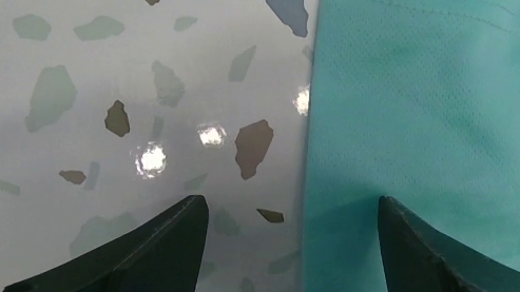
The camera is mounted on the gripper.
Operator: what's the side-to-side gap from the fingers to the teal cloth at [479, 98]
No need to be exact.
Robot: 0.07m right
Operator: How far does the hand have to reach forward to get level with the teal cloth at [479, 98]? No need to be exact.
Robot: 0.04m
